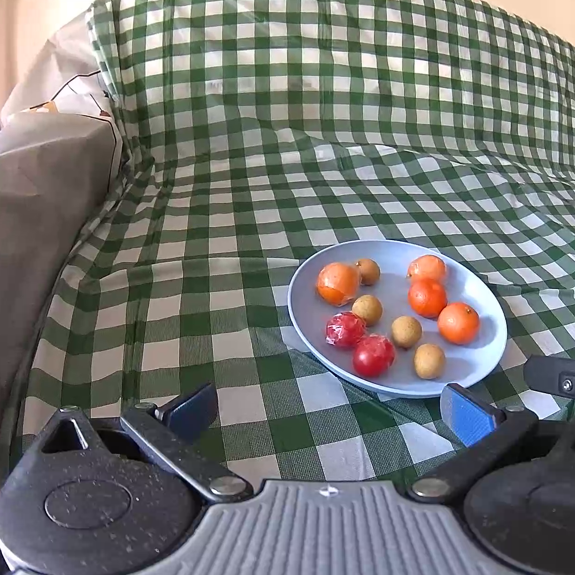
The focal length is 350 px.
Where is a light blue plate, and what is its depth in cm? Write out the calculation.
Position in the image: (470, 362)
Edge pixels: (290, 282), (502, 354)
Size in the image = √((502 - 290)² + (354 - 282)²) = 224 px
Physical size ≈ 19.0 cm
Depth = focal length × physical size / size in the image = 350 × 19.0 / 224 = 29.7 cm
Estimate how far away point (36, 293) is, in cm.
23.4
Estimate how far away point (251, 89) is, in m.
0.529
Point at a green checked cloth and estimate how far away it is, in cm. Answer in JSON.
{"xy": [283, 126], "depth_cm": 57.0}
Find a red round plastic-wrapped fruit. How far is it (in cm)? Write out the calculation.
Position in the image: (344, 329)
Edge pixels: (327, 321), (361, 338)
Size in the image = √((361 - 327)² + (338 - 321)²) = 38 px
Physical size ≈ 2.9 cm
Depth = focal length × physical size / size in the image = 350 × 2.9 / 38 = 26.7 cm
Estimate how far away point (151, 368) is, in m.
0.241
